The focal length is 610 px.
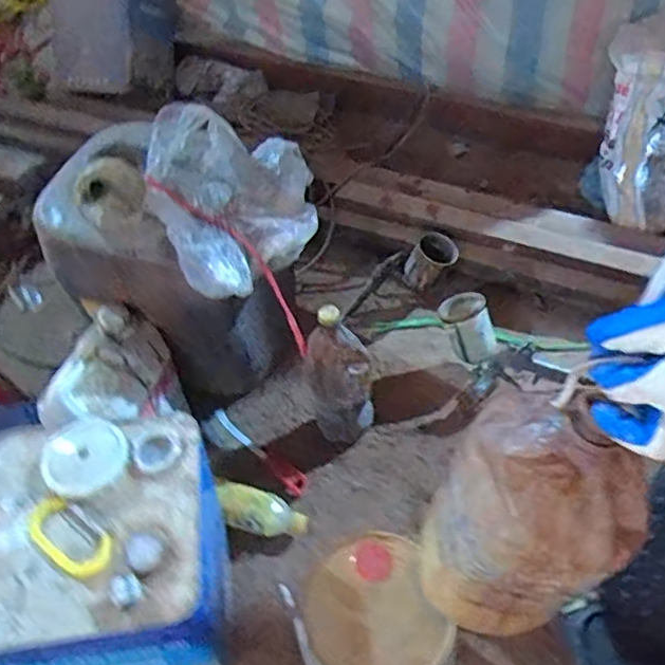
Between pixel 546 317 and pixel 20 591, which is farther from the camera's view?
pixel 546 317

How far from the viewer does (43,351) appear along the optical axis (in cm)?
123.2

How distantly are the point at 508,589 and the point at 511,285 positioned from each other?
2.409 ft

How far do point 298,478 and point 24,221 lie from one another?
2.760 feet

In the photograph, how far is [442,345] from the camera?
1.148 meters

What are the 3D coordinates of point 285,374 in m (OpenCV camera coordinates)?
(-0.085, 0.077, 1.127)

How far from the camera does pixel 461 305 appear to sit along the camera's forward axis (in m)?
1.058

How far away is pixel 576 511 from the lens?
468 millimetres

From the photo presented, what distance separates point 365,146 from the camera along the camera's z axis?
1.473 m

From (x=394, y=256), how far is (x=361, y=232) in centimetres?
10.1

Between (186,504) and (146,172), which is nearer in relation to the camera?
(186,504)

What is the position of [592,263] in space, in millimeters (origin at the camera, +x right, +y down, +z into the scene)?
(510, -135, 1179)

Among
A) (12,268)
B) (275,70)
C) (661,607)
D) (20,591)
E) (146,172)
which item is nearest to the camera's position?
(20,591)

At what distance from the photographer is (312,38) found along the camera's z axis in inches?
56.61

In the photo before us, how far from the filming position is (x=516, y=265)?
1186 mm

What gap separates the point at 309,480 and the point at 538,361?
1.429ft

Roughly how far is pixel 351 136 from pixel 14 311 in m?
0.855

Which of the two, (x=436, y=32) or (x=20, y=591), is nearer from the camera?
(x=20, y=591)

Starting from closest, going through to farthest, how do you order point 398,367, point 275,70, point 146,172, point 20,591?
point 20,591, point 146,172, point 398,367, point 275,70

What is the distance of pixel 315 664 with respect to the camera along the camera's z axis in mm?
697

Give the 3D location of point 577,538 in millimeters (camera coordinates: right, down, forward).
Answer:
(192, 161, 477)

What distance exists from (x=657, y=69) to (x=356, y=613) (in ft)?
3.692

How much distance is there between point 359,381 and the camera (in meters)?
0.951
